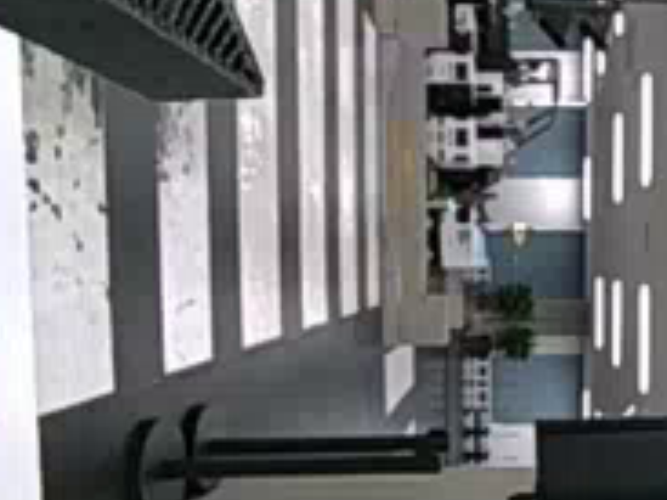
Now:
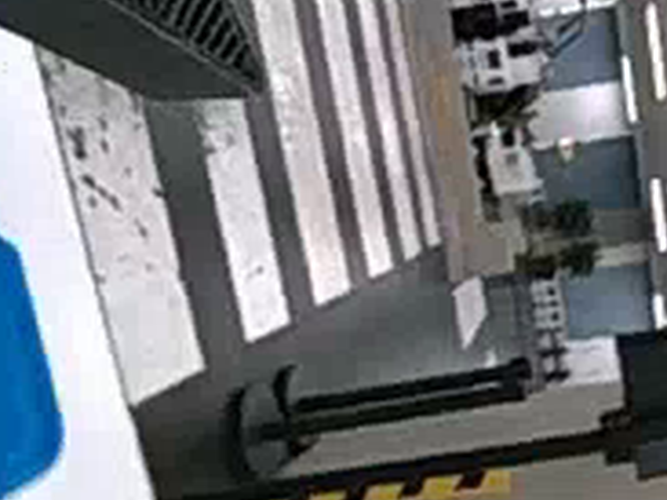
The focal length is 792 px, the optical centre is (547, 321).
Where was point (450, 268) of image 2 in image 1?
[384, 331]
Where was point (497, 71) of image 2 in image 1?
[463, 149]
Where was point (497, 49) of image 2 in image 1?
[467, 128]
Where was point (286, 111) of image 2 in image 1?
[248, 151]
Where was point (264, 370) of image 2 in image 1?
[176, 404]
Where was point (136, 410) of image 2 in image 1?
[42, 422]
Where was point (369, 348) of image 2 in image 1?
[290, 399]
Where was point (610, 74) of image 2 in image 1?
[572, 170]
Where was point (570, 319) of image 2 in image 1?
[497, 401]
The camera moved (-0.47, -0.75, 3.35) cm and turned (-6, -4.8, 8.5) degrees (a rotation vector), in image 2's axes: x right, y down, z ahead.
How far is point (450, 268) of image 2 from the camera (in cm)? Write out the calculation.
Same point in image 1: (384, 331)
Lens distortion: small
With the camera's turn undone = (384, 331) rotated by (6, 4.8, -8.5) degrees = (449, 267)
Shift in x = 449 − 450 = -1 px, too small to triangulate
Depth by eye ≈ 691.6 cm
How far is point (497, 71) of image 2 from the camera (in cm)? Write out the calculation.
Same point in image 1: (463, 149)
Lens distortion: small
With the camera's turn undone = (463, 149) rotated by (6, 4.8, -8.5) degrees = (497, 71)
Shift in x = 497 − 497 = 0 px, too small to triangulate
Depth by eye ≈ 945.8 cm
